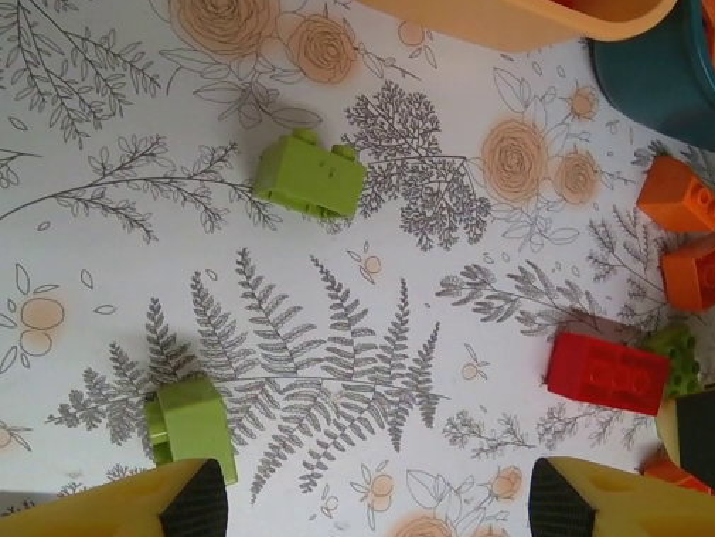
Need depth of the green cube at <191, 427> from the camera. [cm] Close to 18.0 centimeters.
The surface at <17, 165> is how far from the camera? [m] About 0.183 meters.
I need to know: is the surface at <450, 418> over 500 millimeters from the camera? nope
